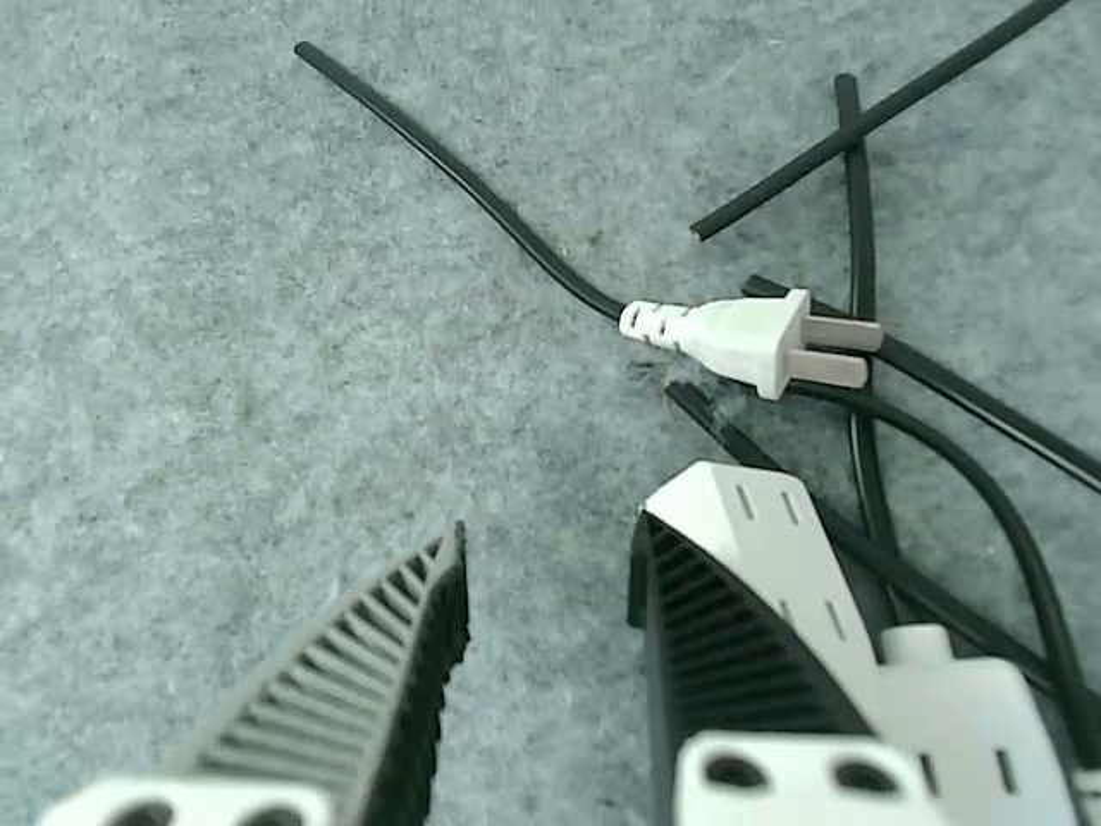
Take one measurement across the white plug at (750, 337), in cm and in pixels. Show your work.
Physical size: about 1.9 cm
Endpoints: (748, 300), (755, 387)
Size in the image = sqrt((755 - 748)^2 + (387 - 300)^2) = 87 px
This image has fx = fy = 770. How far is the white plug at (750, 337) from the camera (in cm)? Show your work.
Depth = focal length * physical size / size in the image = 770 * 1.9 / 87 = 16.8 cm
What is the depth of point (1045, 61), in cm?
18.5
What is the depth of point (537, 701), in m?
0.161
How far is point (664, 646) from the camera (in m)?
0.097
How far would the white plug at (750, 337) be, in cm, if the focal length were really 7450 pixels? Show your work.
Depth = focal length * physical size / size in the image = 7450 * 1.9 / 87 = 162.7 cm
